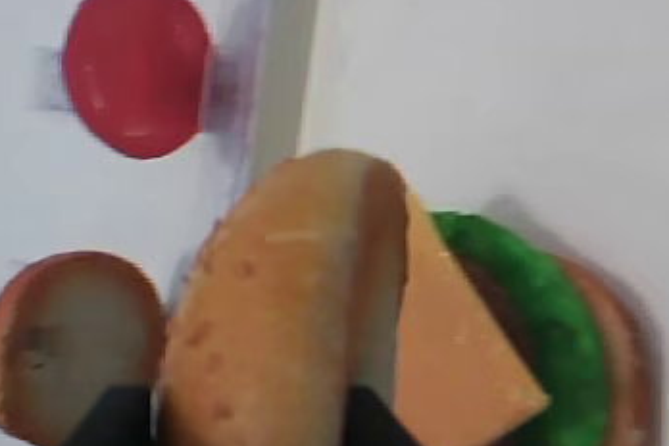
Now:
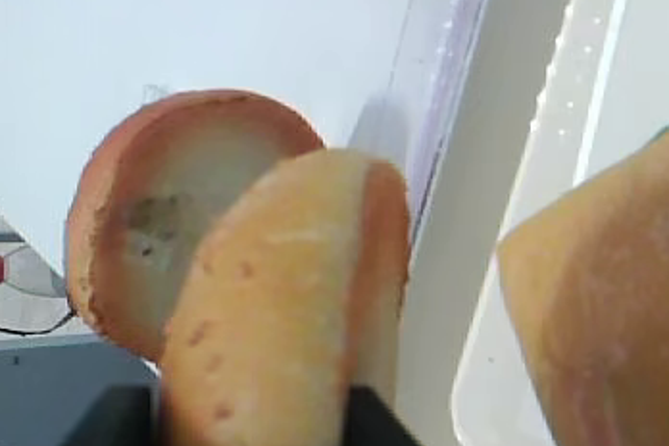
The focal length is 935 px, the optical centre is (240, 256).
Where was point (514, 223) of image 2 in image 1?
hidden
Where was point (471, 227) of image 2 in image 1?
hidden
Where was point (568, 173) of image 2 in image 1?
hidden
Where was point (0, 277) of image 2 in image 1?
out of view
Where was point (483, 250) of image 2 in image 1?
hidden
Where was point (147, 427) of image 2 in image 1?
on the gripper
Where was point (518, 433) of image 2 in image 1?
out of view
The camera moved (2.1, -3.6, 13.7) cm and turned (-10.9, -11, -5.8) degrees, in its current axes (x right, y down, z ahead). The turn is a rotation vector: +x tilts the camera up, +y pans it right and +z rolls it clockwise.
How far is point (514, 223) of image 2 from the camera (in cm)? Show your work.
In image 1: hidden, so can't triangulate
Depth by eye ≈ 27.8 cm
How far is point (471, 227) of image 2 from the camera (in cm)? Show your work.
In image 1: hidden, so can't triangulate
Depth by eye ≈ 27.8 cm
